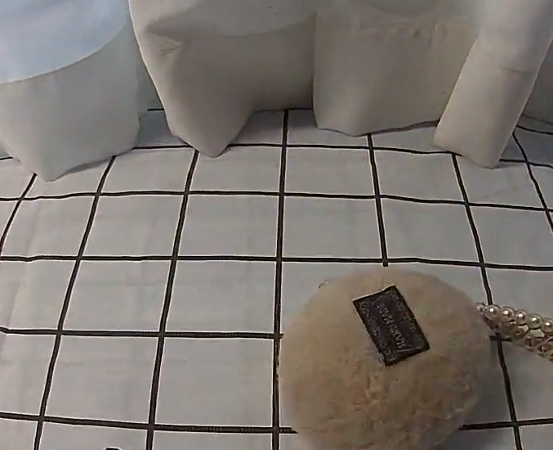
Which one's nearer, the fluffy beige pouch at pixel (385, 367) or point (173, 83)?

fluffy beige pouch at pixel (385, 367)

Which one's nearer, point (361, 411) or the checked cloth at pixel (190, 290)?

point (361, 411)

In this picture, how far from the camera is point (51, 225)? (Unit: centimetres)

24.0

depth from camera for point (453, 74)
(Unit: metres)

0.257

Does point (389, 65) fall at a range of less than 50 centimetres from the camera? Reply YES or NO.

YES.

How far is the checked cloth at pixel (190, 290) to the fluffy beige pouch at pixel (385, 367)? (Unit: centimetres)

9.9

